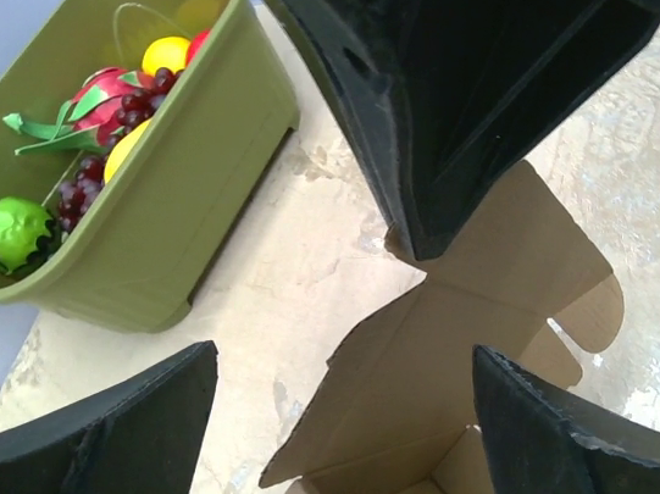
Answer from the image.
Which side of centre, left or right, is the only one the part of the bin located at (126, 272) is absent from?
Right
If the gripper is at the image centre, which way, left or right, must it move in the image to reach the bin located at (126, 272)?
Left
